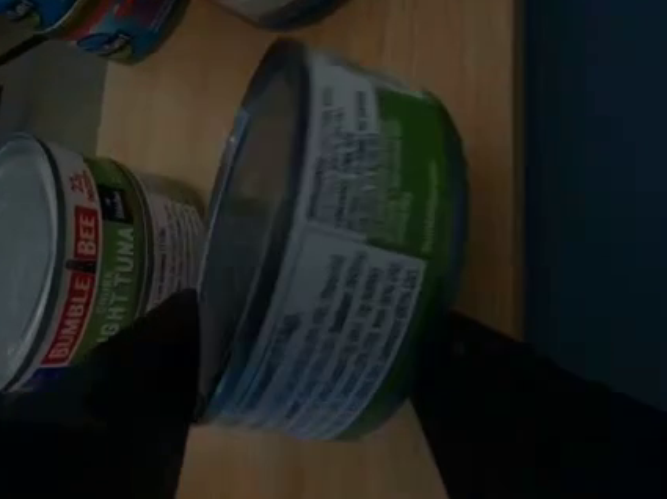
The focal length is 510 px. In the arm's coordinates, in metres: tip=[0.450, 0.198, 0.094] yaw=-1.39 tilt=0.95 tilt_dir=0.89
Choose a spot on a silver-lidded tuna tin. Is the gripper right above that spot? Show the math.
Silver-lidded tuna tin: at (25, 269)
Spot straight below the gripper: (309, 316)
Offset right in the image ≈ -0.083 m
Offset up in the image ≈ 0.019 m
Image right, in the arm's axes = (cos(yaw), sin(yaw)) = (cos(-1.39), sin(-1.39)) = (0.180, -0.984)
Image up, in the arm's axes = (-sin(yaw), cos(yaw)) = (0.984, 0.180)
Move = offset right × image right + offset up × image up = -0.083 × (0.180, -0.984) + 0.019 × (0.984, 0.180) = (0.004, 0.085) m
Goal = tip + move = (0.450, 0.198) + (0.004, 0.085) = (0.454, 0.283) m
Length of the move = √(0.004² + 0.085²) = 0.085 m
Lined up (within 0.02 m)? 0.085 ≥ 0.02, so no
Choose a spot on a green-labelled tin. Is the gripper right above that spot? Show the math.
Green-labelled tin: at (353, 239)
Spot straight below the gripper: (309, 316)
Offset right in the image ≈ 0.027 m
Offset up in the image ≈ 0.007 m
Image right, in the arm's axes = (cos(yaw), sin(yaw)) = (cos(-1.39), sin(-1.39)) = (0.180, -0.984)
Image up, in the arm's axes = (-sin(yaw), cos(yaw)) = (0.984, 0.180)
Move = offset right × image right + offset up × image up = 0.027 × (0.180, -0.984) + 0.007 × (0.984, 0.180) = (0.012, -0.025) m
Goal = tip + move = (0.450, 0.198) + (0.012, -0.025) = (0.462, 0.173) m
Length of the move = √(0.012² + (-0.025)²) = 0.028 m
Lined up (within 0.02 m)? 0.028 ≥ 0.02, so no
